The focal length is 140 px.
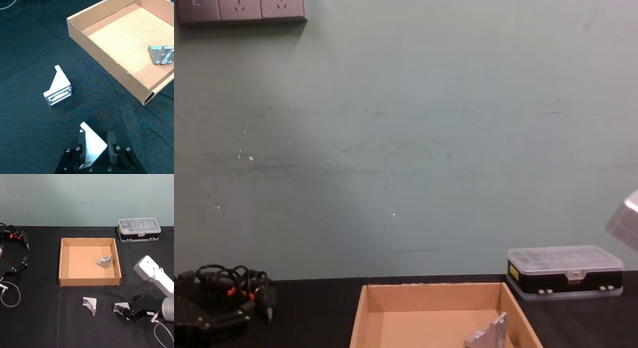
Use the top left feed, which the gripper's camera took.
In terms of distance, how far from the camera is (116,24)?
312mm

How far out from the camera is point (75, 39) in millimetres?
282

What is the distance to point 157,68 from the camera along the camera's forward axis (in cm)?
25.5

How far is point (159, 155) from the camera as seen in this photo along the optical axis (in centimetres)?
18.9

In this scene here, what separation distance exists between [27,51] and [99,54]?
14.0 cm

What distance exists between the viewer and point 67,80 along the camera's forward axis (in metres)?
0.201

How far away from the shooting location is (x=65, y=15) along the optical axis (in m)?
0.329

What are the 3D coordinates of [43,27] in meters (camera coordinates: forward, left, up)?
(0.306, 0.093, 0.128)

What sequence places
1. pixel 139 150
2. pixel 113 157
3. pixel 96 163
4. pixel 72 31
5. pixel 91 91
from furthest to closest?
pixel 72 31
pixel 91 91
pixel 139 150
pixel 96 163
pixel 113 157

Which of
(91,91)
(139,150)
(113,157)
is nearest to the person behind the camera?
(113,157)

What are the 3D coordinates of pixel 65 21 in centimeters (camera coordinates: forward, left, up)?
(31.8, 4.7, 14.7)

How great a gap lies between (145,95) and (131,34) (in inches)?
6.06

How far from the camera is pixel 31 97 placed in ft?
0.741

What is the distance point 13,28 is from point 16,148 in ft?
0.803

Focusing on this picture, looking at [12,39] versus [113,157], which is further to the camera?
[12,39]

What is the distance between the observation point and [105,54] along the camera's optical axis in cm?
22.5

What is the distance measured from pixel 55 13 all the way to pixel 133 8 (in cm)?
18.7

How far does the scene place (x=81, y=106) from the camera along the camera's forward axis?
21.9 centimetres

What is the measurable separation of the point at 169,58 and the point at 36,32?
0.863 feet

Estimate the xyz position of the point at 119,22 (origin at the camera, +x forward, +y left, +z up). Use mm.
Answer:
(316, -72, 144)

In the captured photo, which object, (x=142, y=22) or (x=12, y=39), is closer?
(x=12, y=39)

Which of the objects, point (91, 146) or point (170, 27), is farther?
point (170, 27)

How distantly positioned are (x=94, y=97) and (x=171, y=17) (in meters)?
0.250
